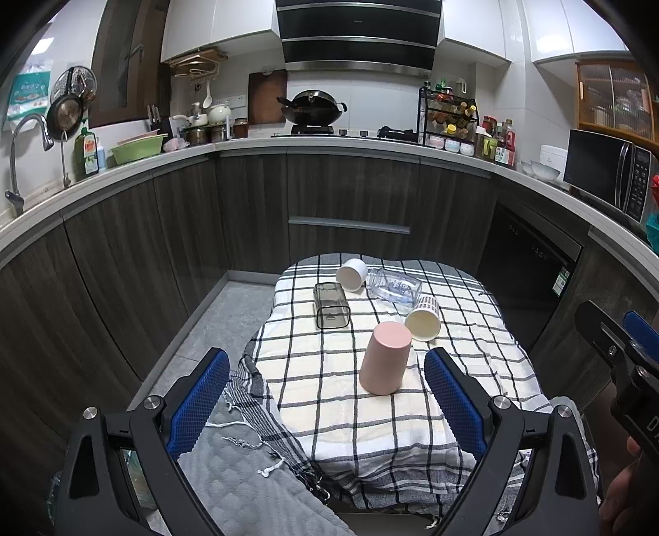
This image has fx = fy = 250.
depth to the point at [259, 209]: 47.9 in
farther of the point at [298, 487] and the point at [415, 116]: the point at [415, 116]
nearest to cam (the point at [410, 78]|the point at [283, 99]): the point at [283, 99]
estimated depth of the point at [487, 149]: 38.8 in
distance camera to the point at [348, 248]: 49.9 in
